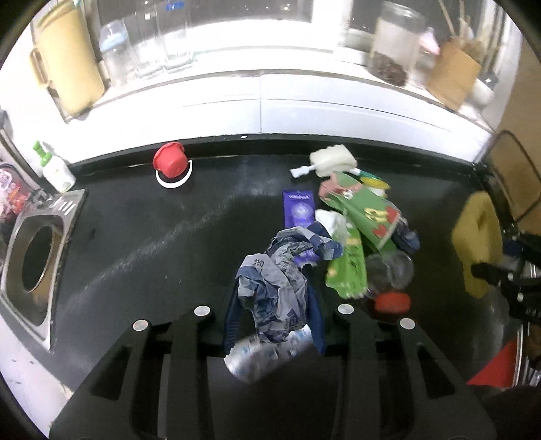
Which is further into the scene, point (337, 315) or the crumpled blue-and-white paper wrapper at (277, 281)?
The crumpled blue-and-white paper wrapper at (277, 281)

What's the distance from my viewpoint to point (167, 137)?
Approx. 360 millimetres

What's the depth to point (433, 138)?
Approx. 348 millimetres

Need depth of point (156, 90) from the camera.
Approx. 265 millimetres

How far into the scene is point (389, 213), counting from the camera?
Approx. 252 millimetres

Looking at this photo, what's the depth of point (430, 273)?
Approx. 275 millimetres

